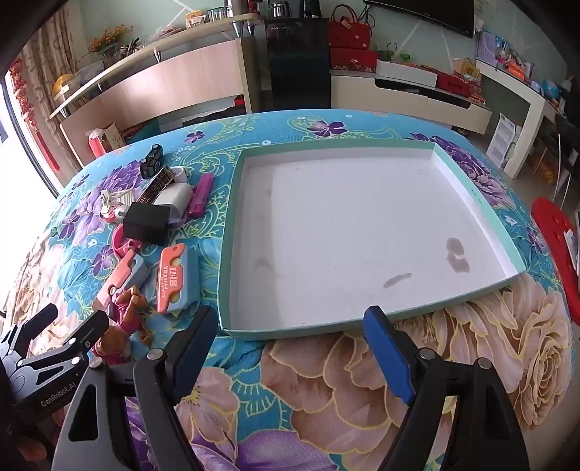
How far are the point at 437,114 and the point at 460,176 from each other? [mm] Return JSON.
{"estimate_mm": 1405}

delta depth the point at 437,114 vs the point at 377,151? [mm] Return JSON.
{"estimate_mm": 833}

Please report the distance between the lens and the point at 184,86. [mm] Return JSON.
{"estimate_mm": 1120}

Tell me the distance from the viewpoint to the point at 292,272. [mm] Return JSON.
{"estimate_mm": 192}

